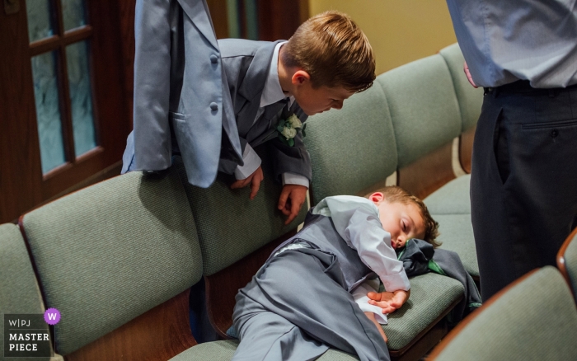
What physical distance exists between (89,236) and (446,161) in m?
2.12

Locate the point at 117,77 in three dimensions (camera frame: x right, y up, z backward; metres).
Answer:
(-0.97, 0.58, -3.67)

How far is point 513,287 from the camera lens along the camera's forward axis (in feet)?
3.45

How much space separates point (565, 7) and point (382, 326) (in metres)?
0.96

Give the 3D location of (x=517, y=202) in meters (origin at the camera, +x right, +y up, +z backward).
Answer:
(0.59, -0.06, -1.67)

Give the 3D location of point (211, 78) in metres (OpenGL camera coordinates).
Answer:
(-0.20, 0.26, -1.66)

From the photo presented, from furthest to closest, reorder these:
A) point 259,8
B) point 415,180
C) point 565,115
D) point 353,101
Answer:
point 259,8
point 415,180
point 353,101
point 565,115

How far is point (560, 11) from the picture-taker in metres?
1.54

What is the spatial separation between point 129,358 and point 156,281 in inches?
8.9

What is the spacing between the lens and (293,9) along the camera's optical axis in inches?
178

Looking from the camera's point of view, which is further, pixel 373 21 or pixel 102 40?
pixel 373 21

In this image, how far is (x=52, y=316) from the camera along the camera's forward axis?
60.9 inches

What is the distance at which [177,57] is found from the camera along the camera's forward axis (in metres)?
1.71

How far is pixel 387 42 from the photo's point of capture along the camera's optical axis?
4.54 metres

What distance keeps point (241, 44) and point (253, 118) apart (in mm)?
212

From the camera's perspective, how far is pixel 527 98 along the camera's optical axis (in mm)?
1581

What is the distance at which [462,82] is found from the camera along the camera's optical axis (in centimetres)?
320

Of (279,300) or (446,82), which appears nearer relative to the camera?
(279,300)

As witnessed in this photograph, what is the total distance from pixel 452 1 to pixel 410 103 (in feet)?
4.09

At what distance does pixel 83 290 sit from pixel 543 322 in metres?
1.06

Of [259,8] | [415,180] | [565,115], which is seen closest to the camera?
[565,115]

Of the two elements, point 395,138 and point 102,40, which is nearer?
point 395,138

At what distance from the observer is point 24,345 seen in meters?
1.50
